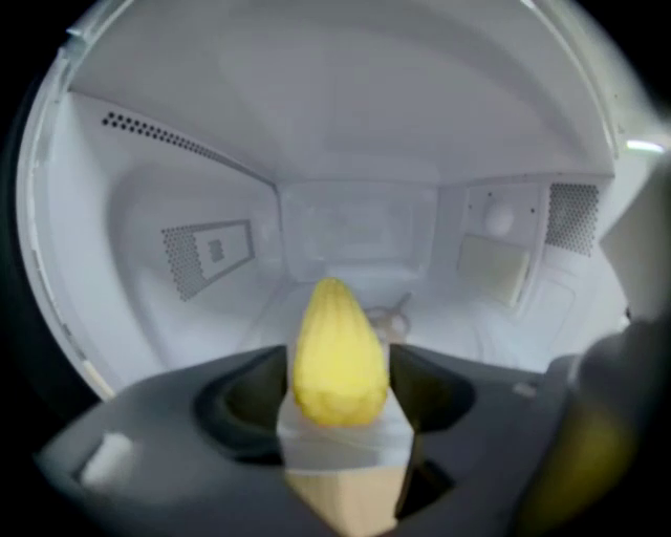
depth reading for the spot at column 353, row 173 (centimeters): 21.1
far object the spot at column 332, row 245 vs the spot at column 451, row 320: spot at column 332, row 245
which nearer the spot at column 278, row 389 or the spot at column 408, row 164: spot at column 278, row 389
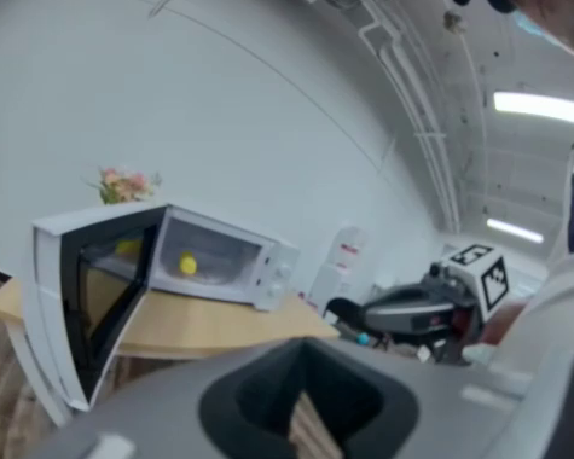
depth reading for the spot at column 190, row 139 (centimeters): 106.4
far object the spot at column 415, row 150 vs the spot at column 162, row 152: spot at column 415, row 150
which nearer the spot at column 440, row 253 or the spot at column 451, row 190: spot at column 451, row 190
